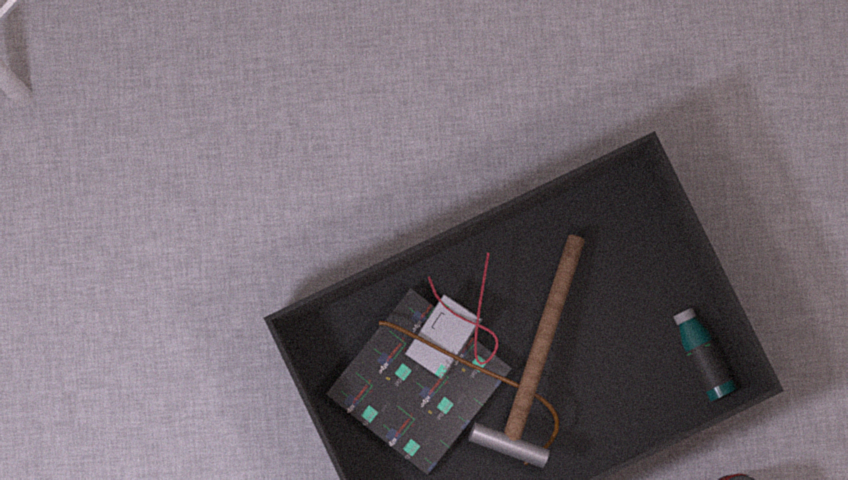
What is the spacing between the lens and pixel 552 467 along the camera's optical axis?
3.419 m

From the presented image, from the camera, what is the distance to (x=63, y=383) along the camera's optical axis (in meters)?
3.436

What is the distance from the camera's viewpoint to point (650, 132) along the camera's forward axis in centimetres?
347.8

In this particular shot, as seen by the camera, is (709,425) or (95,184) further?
(95,184)

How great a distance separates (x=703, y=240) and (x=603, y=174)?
0.238 metres

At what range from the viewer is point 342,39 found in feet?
11.463

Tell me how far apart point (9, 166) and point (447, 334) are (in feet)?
2.258

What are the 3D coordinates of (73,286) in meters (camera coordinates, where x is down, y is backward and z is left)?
(0.067, -3.452, 0.507)

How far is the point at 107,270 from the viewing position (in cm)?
345.5

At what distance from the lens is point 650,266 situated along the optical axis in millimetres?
3453

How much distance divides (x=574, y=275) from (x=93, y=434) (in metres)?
0.730

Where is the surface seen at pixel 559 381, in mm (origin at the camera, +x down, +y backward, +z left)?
(204, -3434, -195)

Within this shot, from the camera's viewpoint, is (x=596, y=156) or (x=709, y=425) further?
(x=596, y=156)

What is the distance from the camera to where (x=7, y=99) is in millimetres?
3484

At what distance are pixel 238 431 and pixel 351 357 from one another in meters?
0.194

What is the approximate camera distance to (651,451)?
3.256 meters
